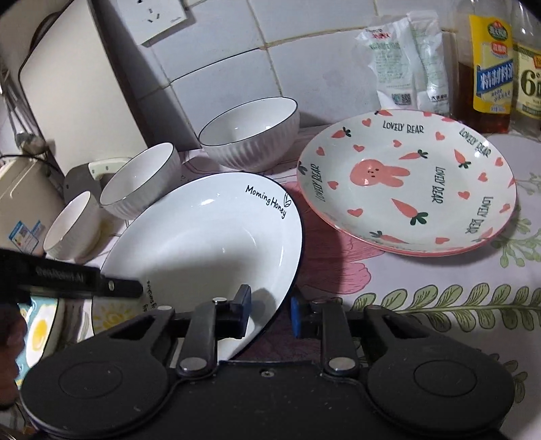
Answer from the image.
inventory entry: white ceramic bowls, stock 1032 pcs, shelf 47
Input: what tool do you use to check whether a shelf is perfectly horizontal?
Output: a spirit level
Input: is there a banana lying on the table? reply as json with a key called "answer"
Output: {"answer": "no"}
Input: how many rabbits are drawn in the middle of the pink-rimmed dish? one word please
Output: one
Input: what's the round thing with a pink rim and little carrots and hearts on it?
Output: a decorated plate
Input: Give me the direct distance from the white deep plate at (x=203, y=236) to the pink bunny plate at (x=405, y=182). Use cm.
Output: 19 cm
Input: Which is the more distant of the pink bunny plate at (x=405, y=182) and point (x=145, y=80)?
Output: point (x=145, y=80)
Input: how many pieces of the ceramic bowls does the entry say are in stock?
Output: 1032 pcs
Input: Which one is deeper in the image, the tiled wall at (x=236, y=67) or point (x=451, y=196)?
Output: the tiled wall at (x=236, y=67)
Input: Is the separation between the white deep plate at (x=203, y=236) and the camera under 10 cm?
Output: no
